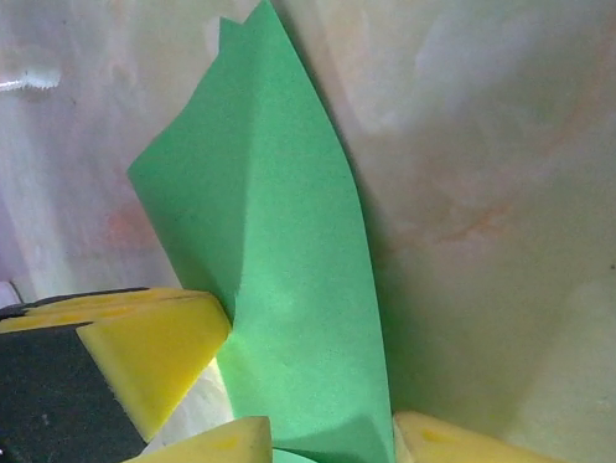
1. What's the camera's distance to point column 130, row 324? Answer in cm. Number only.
12.7
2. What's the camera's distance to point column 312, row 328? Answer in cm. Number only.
11.8
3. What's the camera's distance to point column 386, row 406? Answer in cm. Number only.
10.7
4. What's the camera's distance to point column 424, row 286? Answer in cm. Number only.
9.1
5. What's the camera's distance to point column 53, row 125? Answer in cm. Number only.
22.9
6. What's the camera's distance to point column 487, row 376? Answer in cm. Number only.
8.6
